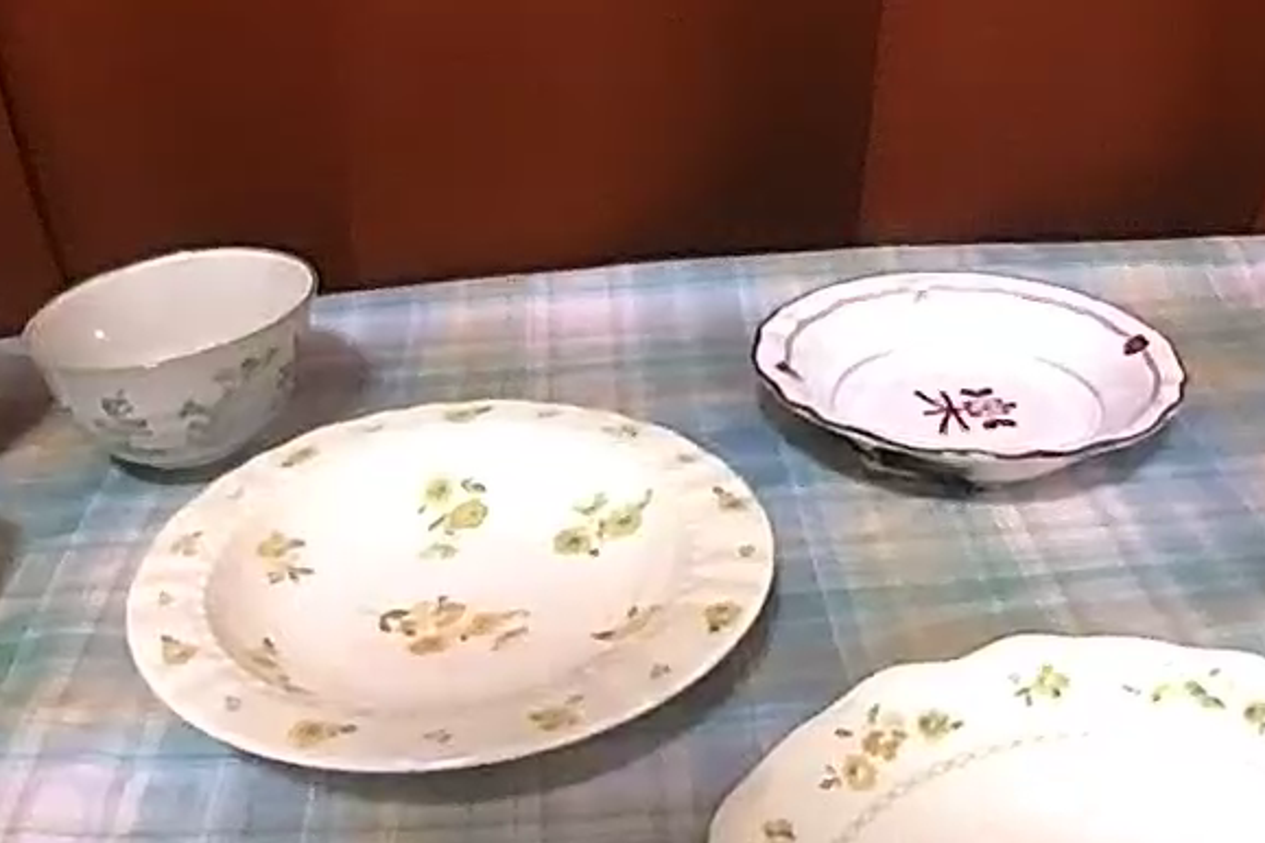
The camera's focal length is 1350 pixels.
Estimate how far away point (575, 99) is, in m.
0.643
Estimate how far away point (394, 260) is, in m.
0.687
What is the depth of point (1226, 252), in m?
0.674
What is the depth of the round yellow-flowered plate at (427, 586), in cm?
42.2
